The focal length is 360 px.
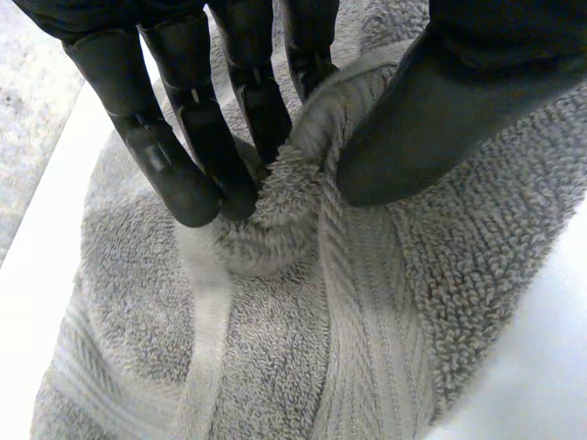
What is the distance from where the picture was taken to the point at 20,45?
547 millimetres

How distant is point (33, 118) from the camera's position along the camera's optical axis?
0.545m

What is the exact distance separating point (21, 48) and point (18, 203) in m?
0.243

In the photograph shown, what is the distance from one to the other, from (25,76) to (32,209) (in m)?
0.212

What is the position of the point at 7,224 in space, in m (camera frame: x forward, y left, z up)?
(0.499, 0.401, -0.002)

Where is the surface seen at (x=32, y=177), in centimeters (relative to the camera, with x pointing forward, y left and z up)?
(53.2, 39.1, 6.8)

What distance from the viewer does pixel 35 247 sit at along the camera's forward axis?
1.467ft

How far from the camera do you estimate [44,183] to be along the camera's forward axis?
525mm

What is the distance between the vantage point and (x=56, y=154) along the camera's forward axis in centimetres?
54.8

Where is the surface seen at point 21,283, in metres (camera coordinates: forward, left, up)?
(0.425, 0.325, -0.072)

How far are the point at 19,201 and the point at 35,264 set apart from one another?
14.7 centimetres

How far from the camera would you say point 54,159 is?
54.6cm

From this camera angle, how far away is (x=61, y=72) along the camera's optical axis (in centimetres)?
58.9

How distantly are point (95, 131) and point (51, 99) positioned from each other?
0.140m

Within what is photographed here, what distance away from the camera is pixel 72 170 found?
49.0 cm

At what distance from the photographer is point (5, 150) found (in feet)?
1.675
